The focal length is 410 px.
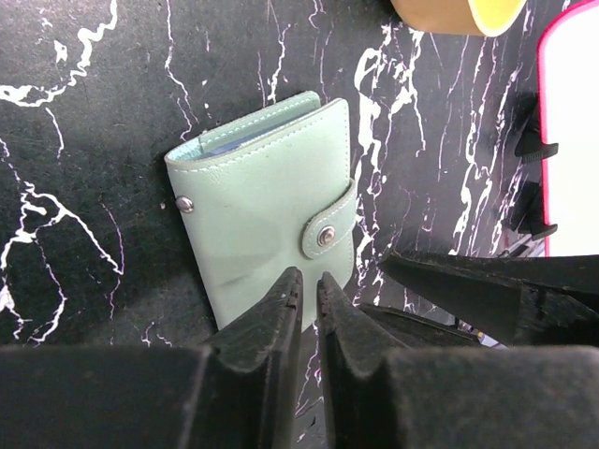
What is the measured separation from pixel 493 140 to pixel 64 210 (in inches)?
12.74

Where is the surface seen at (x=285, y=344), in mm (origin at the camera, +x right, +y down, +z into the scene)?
(-3, 26, 86)

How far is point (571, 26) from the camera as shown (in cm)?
27.2

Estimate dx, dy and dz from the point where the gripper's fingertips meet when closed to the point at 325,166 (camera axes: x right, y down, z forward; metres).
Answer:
(0.008, -0.043, 0.018)

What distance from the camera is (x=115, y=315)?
5.62 inches

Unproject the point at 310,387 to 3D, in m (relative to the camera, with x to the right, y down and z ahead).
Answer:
(0.007, 0.104, 0.255)

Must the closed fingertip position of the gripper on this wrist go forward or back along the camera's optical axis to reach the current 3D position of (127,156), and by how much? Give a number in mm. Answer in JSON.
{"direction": "back", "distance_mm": 21}

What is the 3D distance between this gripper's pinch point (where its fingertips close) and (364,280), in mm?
117

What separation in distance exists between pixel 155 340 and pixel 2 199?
76 millimetres

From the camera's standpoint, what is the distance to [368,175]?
223mm

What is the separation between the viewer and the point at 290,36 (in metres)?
0.156

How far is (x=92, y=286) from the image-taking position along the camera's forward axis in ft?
0.438

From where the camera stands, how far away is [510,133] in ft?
1.174

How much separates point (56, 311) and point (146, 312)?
3.1 cm

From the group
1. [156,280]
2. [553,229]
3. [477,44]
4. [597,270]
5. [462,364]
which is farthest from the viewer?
[553,229]

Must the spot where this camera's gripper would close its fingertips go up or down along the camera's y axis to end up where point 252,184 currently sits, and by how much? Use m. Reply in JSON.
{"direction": "up", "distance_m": 0.033}

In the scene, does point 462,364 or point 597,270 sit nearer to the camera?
point 462,364

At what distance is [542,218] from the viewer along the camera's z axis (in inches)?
18.20

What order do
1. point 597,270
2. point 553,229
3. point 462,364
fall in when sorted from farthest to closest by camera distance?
point 553,229 → point 597,270 → point 462,364

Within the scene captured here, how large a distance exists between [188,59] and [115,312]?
3.52 inches

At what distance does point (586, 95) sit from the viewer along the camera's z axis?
0.319 meters

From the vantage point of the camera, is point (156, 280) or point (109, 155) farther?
point (156, 280)

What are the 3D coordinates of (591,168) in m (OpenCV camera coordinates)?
(0.290, -0.055, 0.388)

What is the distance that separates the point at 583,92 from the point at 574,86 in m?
0.012

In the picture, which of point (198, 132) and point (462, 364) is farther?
point (198, 132)

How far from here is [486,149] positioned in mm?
330

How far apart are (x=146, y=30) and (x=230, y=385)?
0.370ft
